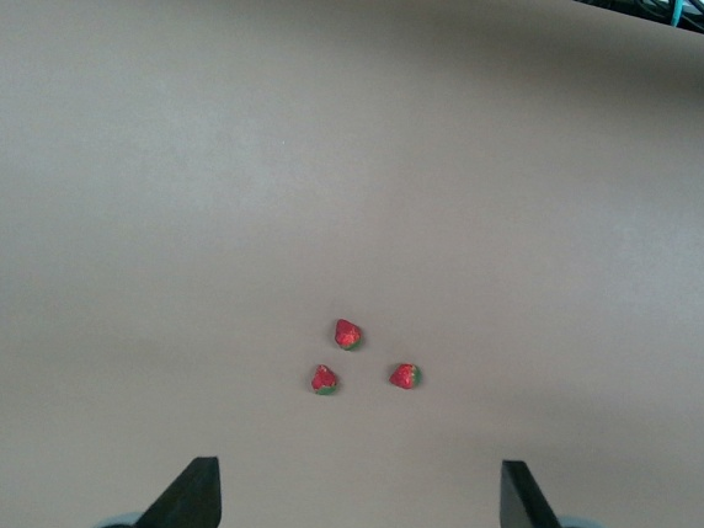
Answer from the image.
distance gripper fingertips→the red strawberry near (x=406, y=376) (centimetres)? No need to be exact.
44 cm

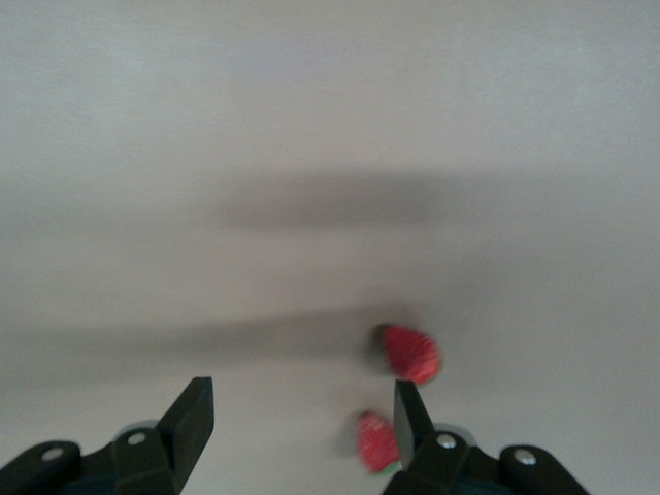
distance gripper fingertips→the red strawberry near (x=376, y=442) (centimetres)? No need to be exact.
12 cm

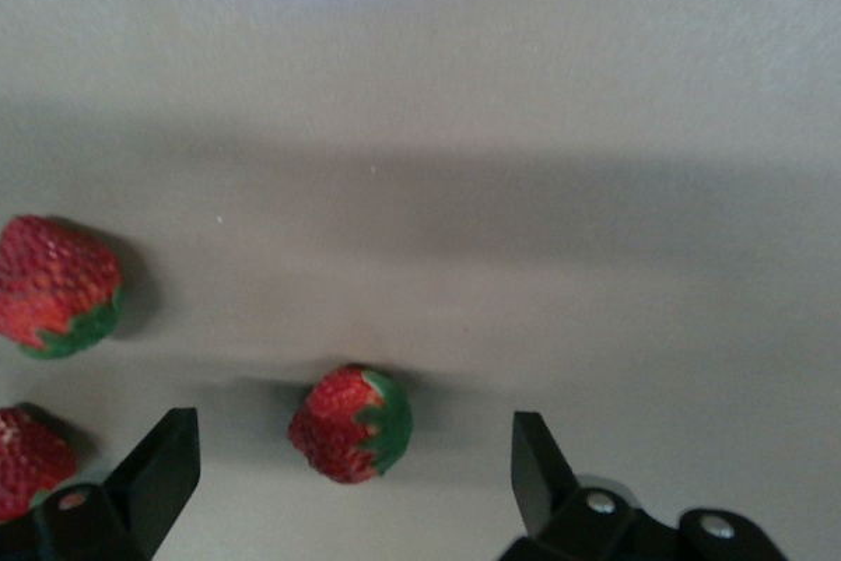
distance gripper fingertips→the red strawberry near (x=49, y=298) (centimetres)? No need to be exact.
9 cm

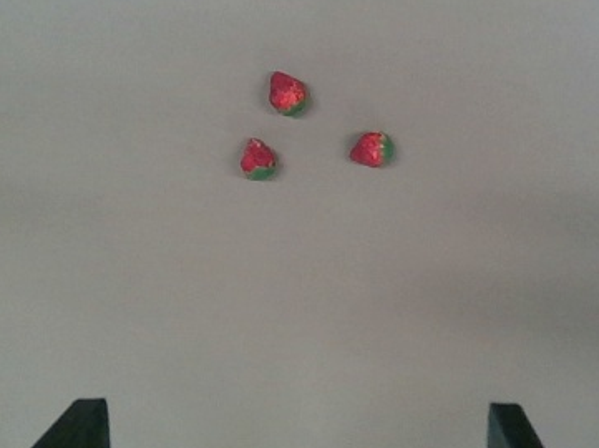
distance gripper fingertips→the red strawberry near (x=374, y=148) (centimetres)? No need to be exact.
43 cm

